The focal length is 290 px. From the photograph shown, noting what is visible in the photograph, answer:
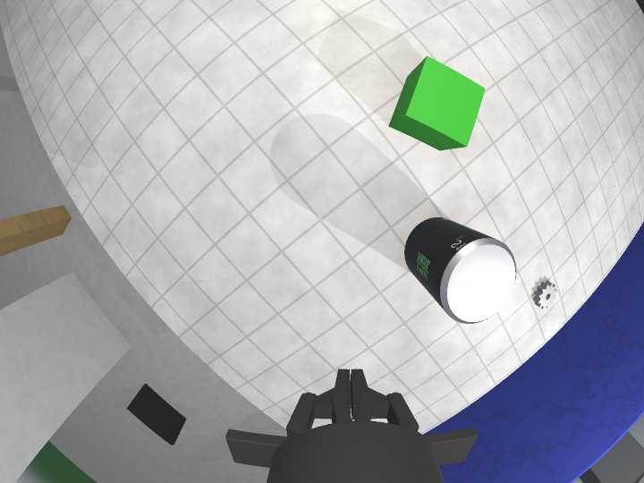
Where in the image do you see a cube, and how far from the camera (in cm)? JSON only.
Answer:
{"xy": [437, 105], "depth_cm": 21.3}

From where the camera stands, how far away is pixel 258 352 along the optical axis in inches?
13.28

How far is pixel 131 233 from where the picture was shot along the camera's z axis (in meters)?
0.300

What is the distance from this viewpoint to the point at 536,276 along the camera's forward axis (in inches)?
12.55

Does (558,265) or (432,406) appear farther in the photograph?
(432,406)

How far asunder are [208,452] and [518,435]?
6.602ft

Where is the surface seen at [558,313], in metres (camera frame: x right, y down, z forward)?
(0.371, 0.113, 0.335)

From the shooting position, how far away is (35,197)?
112.9cm

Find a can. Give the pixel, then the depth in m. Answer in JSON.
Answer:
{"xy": [461, 268], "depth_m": 0.197}

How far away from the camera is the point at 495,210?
0.976ft

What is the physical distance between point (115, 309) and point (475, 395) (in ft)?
5.517

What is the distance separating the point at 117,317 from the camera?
1.303 meters

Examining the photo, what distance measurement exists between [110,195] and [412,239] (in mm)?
361

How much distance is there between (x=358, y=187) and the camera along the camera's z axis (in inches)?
11.47

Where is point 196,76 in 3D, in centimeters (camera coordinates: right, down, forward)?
(-13.8, -18.1, 25.9)

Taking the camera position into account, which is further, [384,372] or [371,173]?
[384,372]

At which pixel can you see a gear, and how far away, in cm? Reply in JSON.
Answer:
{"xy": [545, 294], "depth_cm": 31.1}

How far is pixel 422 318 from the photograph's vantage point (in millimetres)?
328

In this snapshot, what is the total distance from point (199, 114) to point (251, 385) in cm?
34.6

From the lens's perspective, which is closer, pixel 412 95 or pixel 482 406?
pixel 412 95
